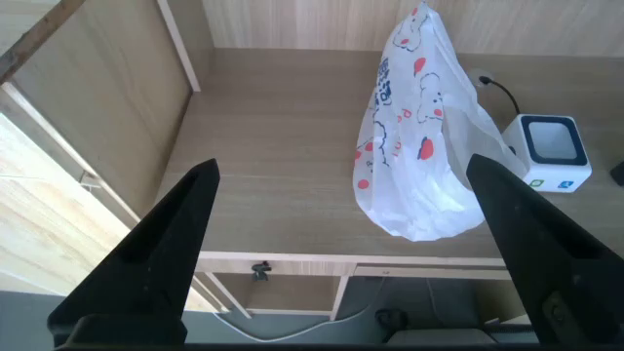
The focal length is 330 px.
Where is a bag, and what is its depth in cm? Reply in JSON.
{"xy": [427, 127], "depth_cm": 40.8}
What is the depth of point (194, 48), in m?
0.60
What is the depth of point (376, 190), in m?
0.46
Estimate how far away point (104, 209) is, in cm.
44.3
